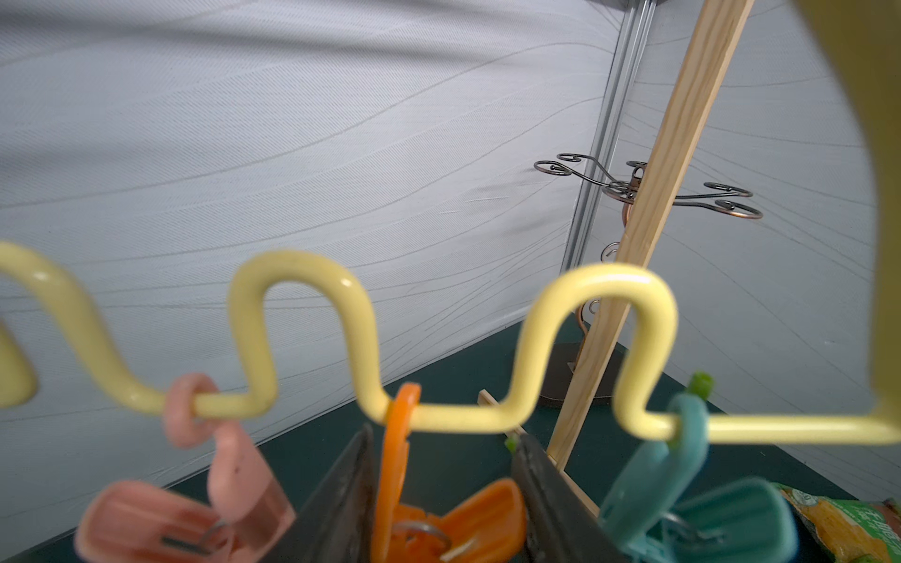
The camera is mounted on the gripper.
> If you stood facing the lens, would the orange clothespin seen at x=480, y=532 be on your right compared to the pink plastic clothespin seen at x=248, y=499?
No
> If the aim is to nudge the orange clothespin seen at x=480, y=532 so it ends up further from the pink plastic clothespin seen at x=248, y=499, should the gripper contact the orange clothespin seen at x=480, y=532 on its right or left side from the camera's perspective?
Left
